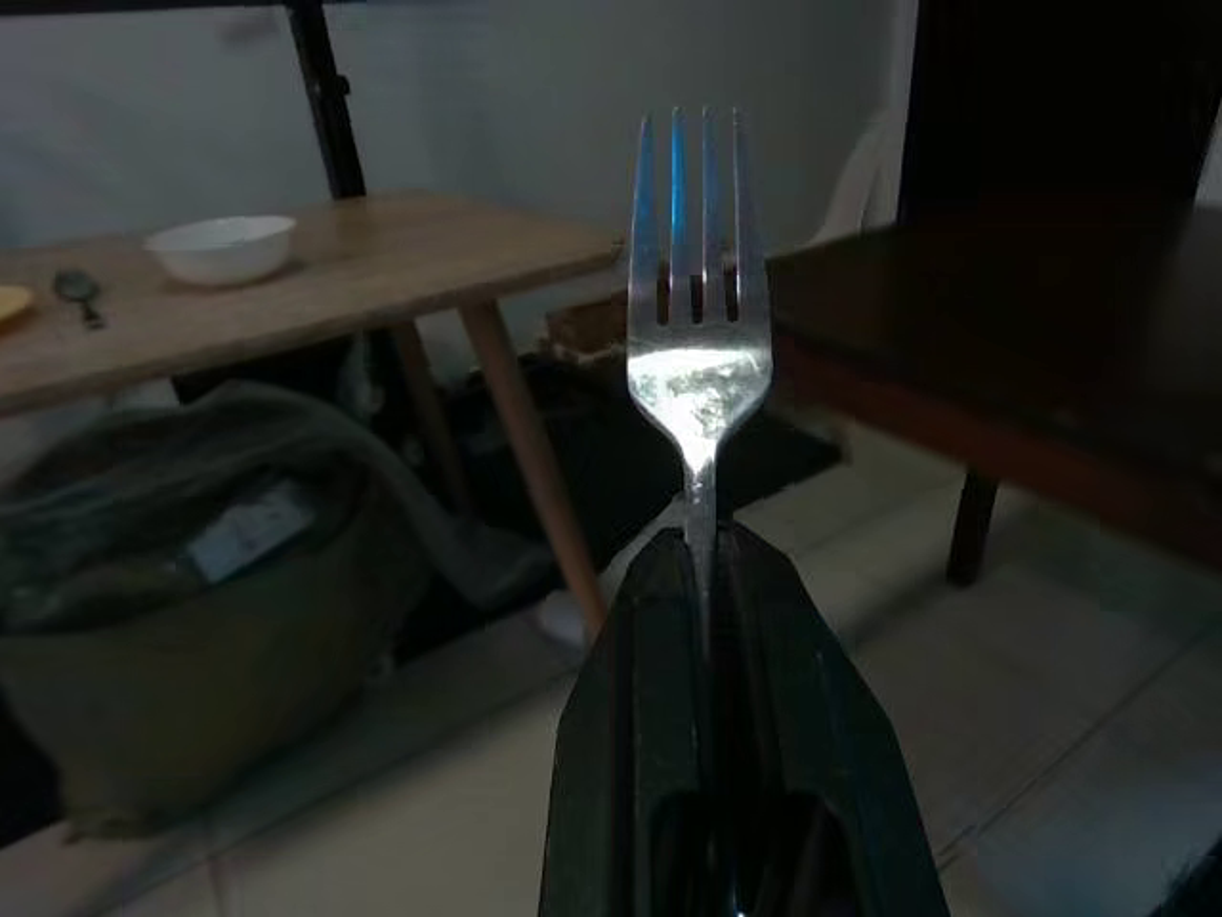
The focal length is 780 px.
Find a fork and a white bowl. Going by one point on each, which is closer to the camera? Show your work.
Fork: pixel (697, 362), depth ≈ 12.1 cm
White bowl: pixel (231, 249), depth ≈ 75.4 cm
Depths: 12.1 < 75.4
Answer: fork
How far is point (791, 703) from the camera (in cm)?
7.2
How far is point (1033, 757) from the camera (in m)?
0.939
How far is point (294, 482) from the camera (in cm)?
89.2
